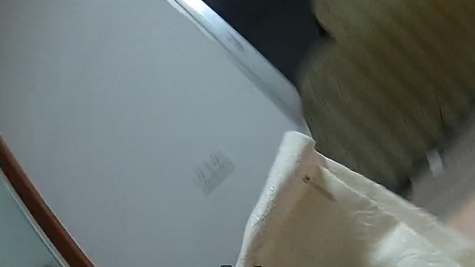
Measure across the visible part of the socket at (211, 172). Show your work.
Physical span ≈ 16.2 cm
Opposite edges: (198, 185), (227, 157)
Span in the image = √((227 − 198)² + (185 − 157)²) = 40 px
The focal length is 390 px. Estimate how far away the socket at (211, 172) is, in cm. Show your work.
Depth = focal length × physical span ÷ span in the image = 390 × 16.2 ÷ 40 = 157.9 cm
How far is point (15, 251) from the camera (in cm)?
153.0
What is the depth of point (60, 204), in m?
1.78
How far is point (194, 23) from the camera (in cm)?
142.6
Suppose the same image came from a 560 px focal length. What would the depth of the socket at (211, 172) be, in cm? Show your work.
Depth = focal length × physical span ÷ span in the image = 560 × 16.2 ÷ 40 = 226.8 cm
